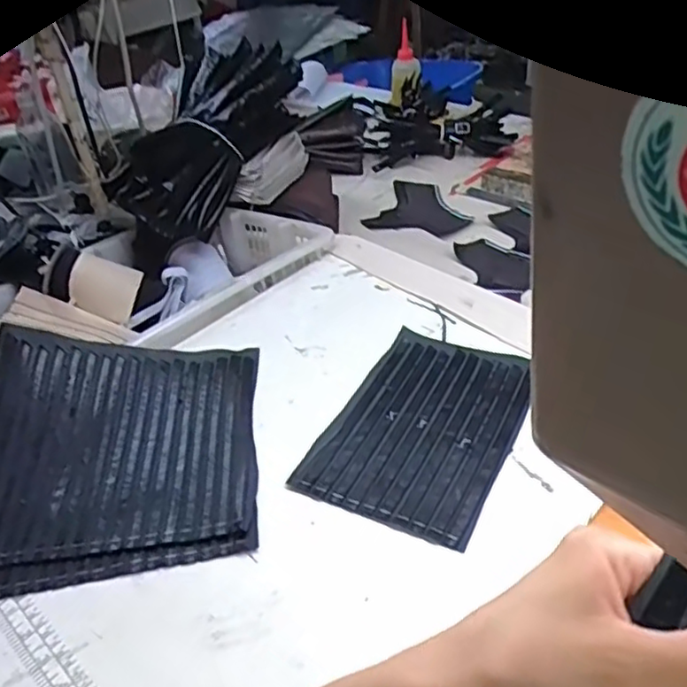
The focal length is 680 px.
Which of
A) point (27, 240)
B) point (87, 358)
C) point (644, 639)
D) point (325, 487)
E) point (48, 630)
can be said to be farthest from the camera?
point (27, 240)

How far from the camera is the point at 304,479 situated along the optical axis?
0.529 meters

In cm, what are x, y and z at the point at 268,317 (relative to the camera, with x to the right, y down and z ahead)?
(-7.5, -2.6, 68.4)

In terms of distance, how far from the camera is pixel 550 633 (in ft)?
0.731

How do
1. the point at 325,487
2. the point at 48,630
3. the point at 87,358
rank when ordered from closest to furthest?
the point at 48,630 → the point at 325,487 → the point at 87,358

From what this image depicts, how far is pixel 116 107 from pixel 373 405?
84.6cm

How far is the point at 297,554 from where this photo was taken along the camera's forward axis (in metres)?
0.480

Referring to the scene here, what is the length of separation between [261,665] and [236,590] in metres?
0.057

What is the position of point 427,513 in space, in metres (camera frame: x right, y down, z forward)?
(0.061, 0.124, 0.492)

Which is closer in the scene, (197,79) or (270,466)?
(270,466)

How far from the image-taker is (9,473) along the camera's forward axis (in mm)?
539

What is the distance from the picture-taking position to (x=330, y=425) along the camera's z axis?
575mm

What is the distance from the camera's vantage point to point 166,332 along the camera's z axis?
25.57 inches

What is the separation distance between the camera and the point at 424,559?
1.532 feet

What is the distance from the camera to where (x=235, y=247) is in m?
0.904

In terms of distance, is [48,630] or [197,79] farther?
[197,79]

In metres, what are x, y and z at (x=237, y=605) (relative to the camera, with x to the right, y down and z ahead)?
(-0.071, 0.176, 0.453)

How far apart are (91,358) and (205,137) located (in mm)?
341

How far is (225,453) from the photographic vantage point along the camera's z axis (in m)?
0.550

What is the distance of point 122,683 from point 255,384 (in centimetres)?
26.9

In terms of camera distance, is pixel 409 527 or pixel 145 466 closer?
pixel 409 527

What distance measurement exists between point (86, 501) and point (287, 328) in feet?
0.803

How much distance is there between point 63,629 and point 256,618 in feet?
0.423
